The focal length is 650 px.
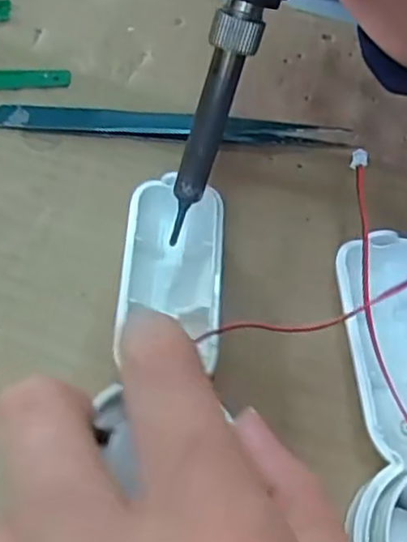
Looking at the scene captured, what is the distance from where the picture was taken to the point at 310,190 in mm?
231

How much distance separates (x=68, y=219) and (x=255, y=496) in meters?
0.130

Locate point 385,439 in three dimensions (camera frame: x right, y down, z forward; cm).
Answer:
(4.9, 4.5, 18.3)

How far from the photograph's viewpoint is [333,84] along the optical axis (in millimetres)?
249

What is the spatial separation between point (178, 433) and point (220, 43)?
0.092m

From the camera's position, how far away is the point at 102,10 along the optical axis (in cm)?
26.2

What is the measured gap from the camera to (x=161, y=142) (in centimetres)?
23.3

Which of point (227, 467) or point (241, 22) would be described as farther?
point (241, 22)

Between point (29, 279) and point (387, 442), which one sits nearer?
point (387, 442)

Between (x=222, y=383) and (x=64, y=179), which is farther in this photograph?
(x=64, y=179)

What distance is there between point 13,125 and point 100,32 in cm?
5.8

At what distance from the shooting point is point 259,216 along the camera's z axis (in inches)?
8.92

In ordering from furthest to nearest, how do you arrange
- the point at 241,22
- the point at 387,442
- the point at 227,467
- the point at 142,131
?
1. the point at 142,131
2. the point at 387,442
3. the point at 241,22
4. the point at 227,467

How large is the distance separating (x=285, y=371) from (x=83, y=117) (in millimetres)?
116

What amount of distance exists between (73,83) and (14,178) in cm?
4.7

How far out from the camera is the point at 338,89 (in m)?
0.248

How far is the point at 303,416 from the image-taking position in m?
0.199

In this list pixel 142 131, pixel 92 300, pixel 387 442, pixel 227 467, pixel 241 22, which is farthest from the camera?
pixel 142 131

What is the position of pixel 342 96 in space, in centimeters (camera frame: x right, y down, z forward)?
(5.3, -6.8, 24.7)

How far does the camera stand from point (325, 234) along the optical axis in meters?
0.226

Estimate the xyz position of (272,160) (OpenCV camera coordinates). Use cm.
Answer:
(2.5, -4.0, 23.5)

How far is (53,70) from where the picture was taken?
0.244 meters

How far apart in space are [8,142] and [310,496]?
0.159 meters
